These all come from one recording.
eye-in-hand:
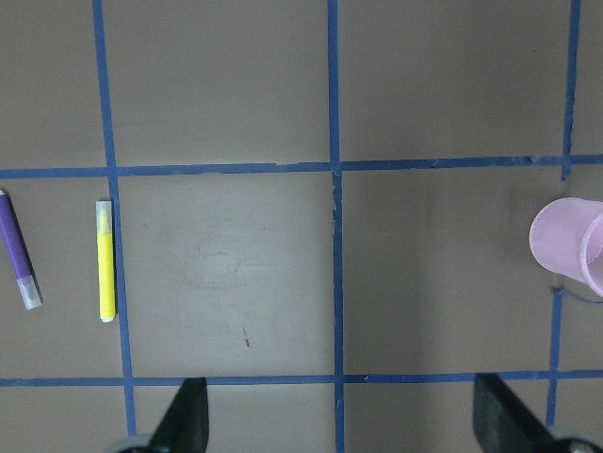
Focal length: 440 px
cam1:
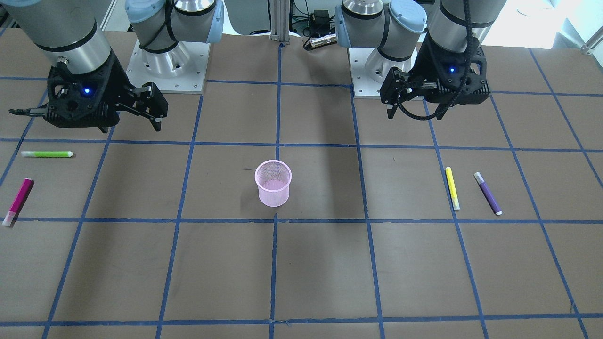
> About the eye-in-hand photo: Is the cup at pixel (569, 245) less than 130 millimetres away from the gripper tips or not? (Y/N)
N
